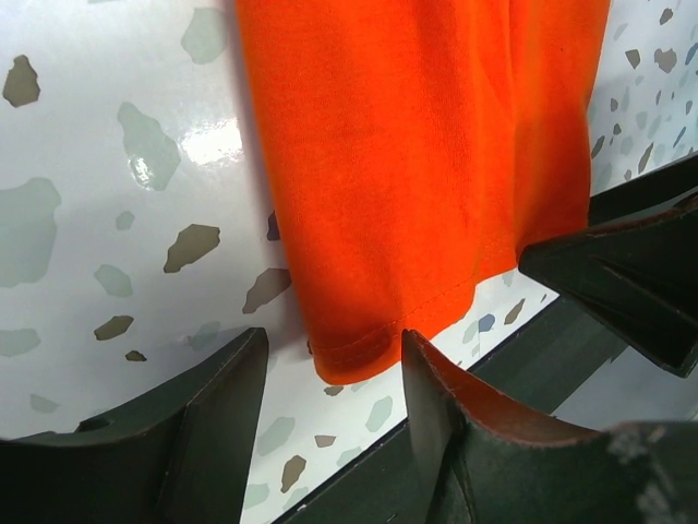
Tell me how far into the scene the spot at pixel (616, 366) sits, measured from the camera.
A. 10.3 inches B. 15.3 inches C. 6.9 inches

B.

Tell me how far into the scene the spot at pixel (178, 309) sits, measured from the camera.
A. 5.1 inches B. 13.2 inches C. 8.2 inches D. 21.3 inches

A.

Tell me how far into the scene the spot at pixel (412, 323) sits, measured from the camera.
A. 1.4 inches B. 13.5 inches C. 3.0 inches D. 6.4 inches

D.

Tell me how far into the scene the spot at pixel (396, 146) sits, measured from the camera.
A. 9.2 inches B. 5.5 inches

B.

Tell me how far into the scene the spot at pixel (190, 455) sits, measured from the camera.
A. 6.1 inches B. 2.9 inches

B.

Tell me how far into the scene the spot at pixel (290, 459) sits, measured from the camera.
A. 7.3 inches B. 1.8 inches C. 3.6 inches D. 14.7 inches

A.

